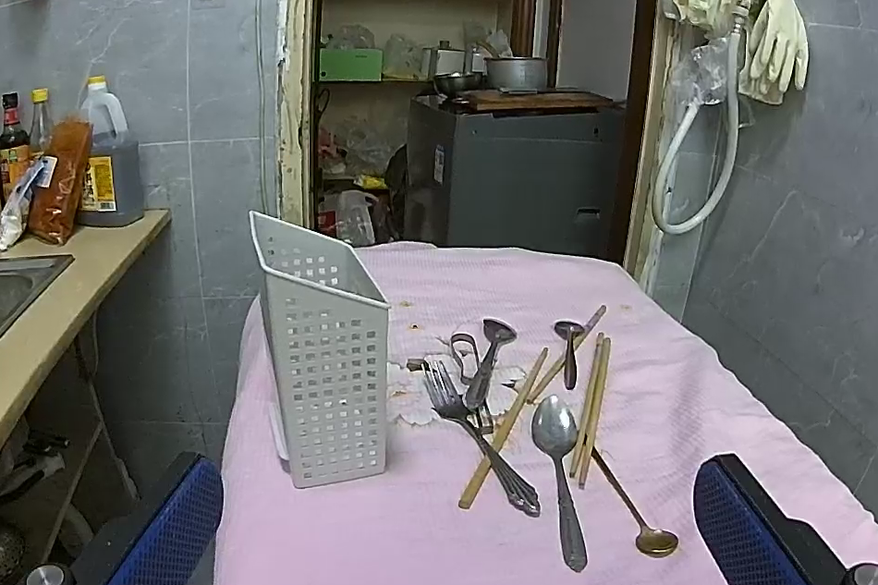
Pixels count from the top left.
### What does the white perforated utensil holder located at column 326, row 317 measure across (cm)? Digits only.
7.2

